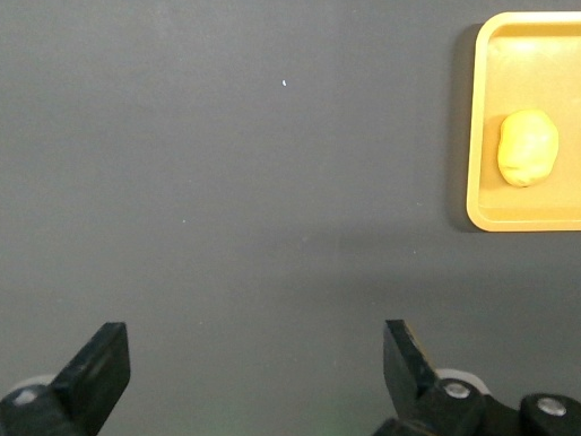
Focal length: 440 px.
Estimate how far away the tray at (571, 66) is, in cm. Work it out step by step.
Actual size ≈ 26.2 cm
Edge pixels: (555, 12), (555, 229)
Apparent size = 229 − 12 = 217 px
Distance = focal length × actual size / apparent size = 440 × 26.2 / 217 = 53.1 cm
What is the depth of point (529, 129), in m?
0.503
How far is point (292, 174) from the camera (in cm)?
56.2
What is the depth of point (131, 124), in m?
0.552
